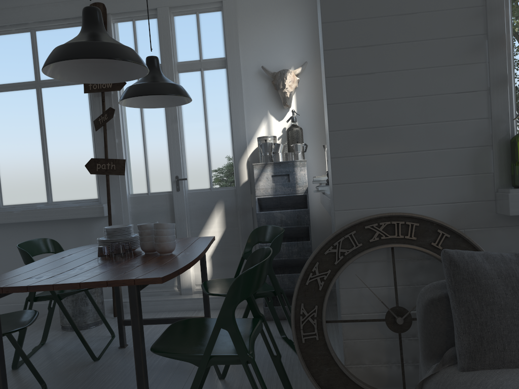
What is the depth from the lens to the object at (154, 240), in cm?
305.0
